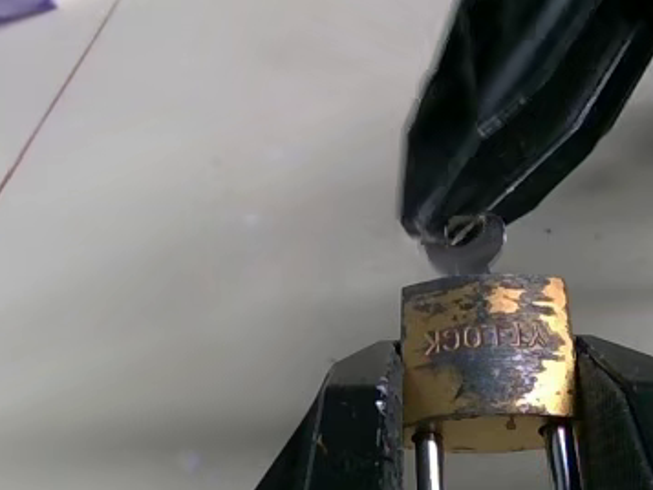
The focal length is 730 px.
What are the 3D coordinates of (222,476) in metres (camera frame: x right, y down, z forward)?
(-0.025, 0.057, 0.177)

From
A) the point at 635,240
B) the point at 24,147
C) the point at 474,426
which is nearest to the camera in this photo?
the point at 474,426

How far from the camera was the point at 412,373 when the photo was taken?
0.095 m

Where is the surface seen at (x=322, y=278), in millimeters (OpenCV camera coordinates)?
(-1, 10, 219)

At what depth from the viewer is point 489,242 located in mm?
108

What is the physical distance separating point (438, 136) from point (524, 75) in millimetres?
14

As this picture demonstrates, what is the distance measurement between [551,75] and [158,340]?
5.90 inches

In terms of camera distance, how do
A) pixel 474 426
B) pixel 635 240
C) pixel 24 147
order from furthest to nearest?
pixel 24 147 > pixel 635 240 > pixel 474 426

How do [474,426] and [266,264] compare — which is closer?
[474,426]

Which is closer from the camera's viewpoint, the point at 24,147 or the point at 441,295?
the point at 441,295

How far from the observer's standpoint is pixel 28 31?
38.5 centimetres

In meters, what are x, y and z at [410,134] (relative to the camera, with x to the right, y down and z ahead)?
(0.012, -0.016, 0.107)

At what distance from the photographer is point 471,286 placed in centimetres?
9.8

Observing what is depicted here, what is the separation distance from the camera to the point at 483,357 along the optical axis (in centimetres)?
9.1

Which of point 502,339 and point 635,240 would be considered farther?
point 635,240

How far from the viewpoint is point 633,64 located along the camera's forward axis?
0.108m

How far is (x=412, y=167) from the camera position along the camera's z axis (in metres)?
0.106

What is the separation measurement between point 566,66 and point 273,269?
14.0 centimetres

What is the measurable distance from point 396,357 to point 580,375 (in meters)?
0.024

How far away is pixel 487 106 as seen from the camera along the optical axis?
10.0 cm

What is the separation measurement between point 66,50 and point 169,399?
227 mm

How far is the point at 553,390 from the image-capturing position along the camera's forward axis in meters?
0.088
